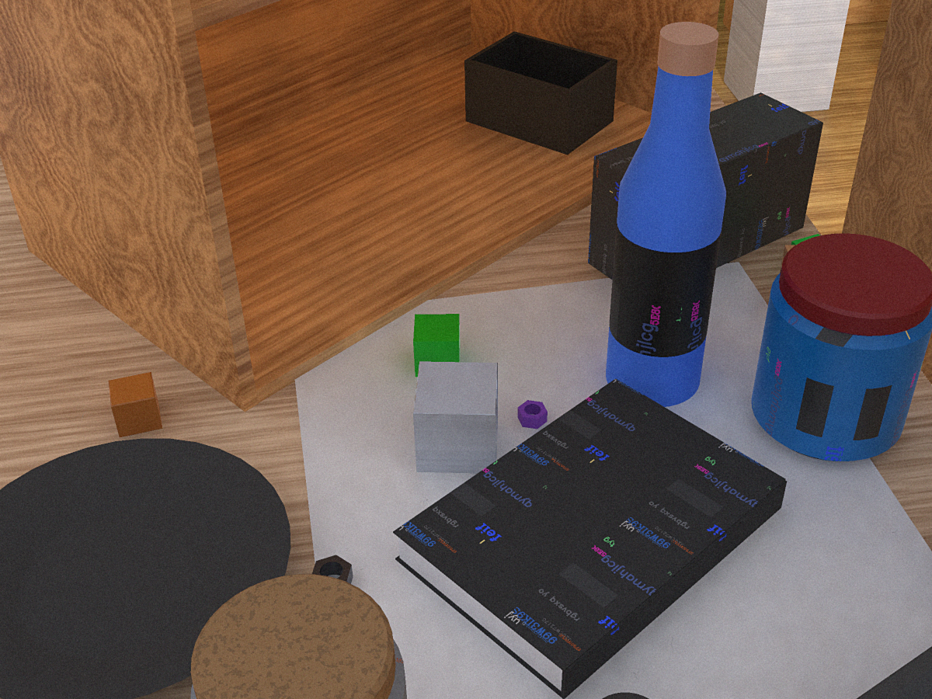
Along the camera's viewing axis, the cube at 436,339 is 73.1cm out.
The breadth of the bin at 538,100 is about 13.1cm.
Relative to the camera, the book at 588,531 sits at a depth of 61.0cm.
